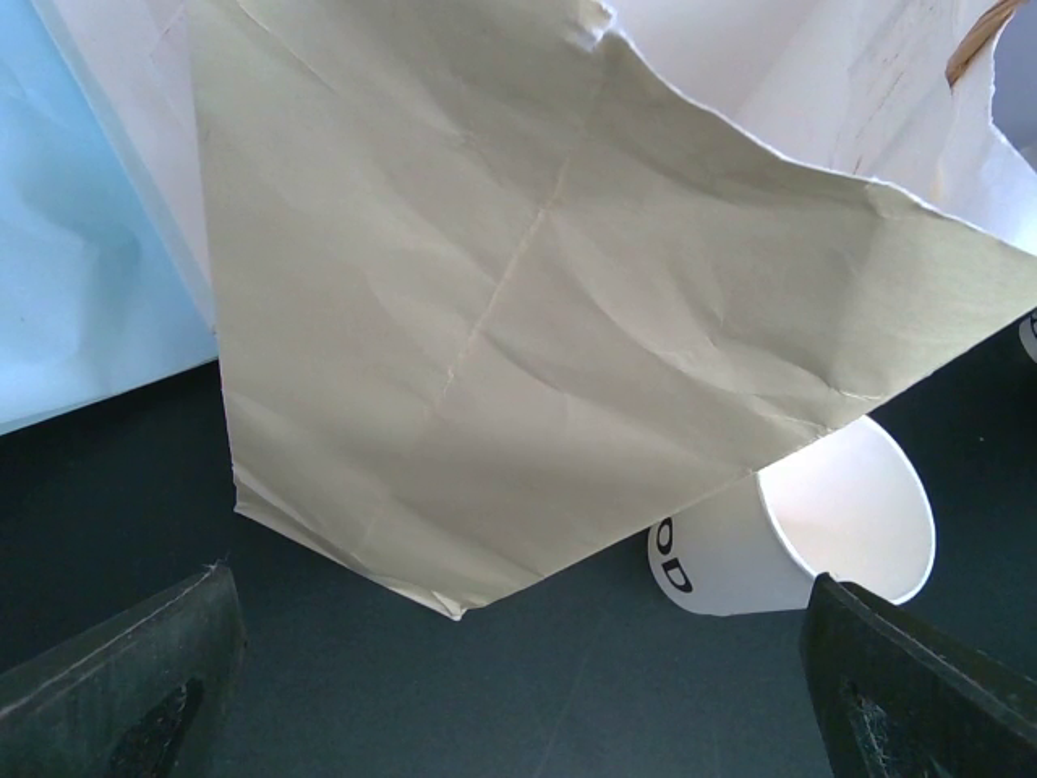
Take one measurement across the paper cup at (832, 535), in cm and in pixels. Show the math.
Actual size ≈ 12.2 cm
Edges: (688, 610), (923, 489)
Apparent size = √((923 − 688)² + (610 − 489)²) = 264 px
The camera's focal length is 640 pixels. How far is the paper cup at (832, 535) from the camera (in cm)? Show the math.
Depth = focal length × actual size / apparent size = 640 × 12.2 / 264 = 29.6 cm
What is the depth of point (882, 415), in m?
0.453
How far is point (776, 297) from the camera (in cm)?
8.1
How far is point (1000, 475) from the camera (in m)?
0.470
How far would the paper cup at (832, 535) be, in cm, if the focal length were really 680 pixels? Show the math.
Depth = focal length × actual size / apparent size = 680 × 12.2 / 264 = 31.4 cm
